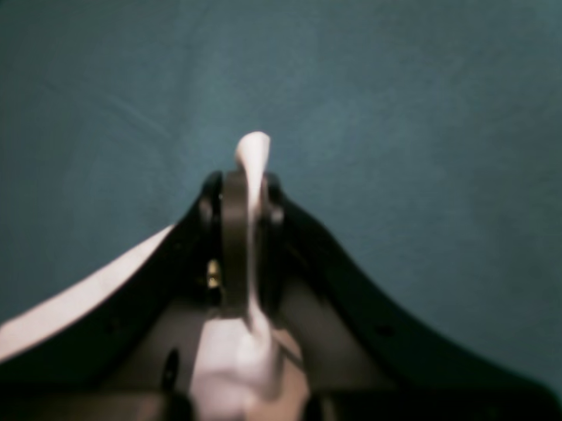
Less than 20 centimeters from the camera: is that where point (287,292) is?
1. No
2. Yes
2
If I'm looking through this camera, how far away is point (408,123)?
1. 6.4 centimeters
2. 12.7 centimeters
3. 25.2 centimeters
2
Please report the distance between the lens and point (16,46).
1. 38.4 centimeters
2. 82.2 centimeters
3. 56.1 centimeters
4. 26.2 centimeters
4
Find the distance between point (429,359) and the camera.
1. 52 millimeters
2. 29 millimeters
1
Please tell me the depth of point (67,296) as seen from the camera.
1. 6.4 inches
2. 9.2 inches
1
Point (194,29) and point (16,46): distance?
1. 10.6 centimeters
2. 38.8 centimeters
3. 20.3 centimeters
3
